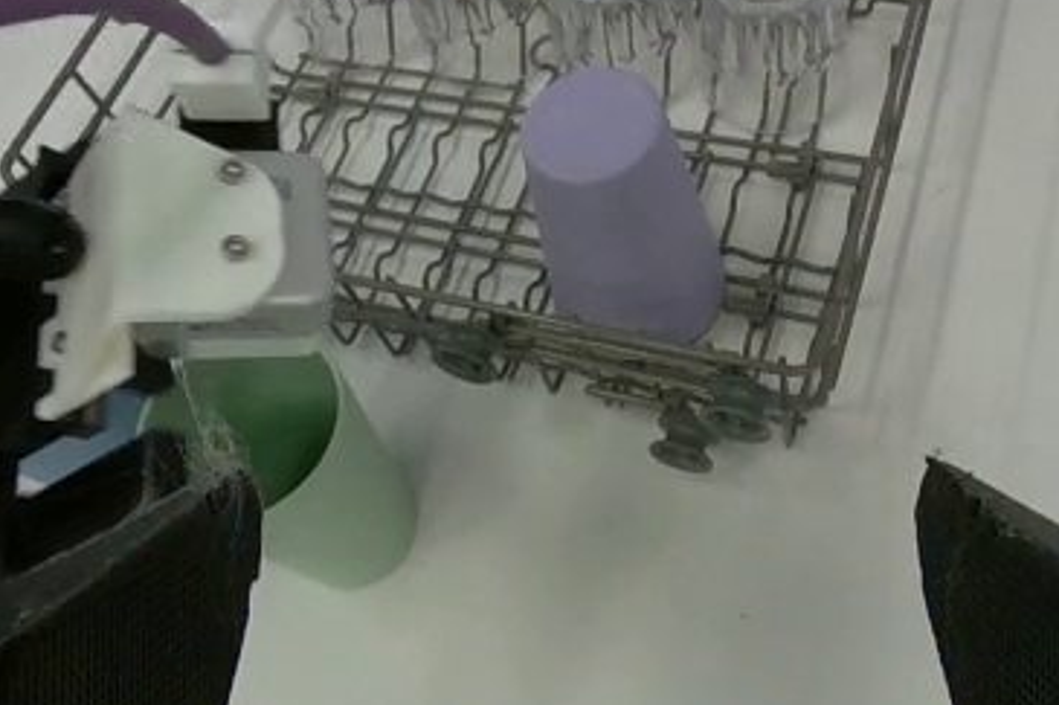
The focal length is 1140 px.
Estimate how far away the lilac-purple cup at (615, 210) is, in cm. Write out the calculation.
Actual size ~ 6.8 cm
Edges: (542, 229), (694, 191)
Size in the image = sqrt((694 - 542)**2 + (229 - 191)**2) = 157 px
Distance from the camera = focal length * actual size / size in the image = 1140 * 6.8 / 157 = 49.4 cm
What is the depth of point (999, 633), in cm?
11.8
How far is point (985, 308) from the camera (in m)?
0.544
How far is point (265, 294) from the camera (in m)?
0.234
